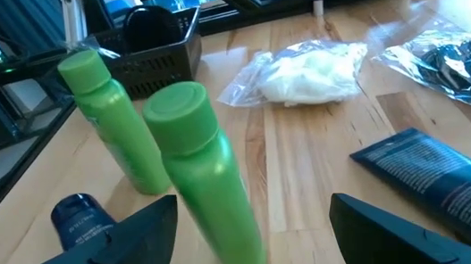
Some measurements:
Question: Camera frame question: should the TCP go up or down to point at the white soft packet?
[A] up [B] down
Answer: [A]

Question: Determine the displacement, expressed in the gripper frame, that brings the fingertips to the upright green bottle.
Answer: 1.9 centimeters to the left, 0.9 centimeters up, 0.7 centimeters back

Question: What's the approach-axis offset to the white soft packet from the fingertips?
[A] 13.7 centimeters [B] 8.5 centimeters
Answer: [A]

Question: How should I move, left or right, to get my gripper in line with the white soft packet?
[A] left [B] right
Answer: [B]

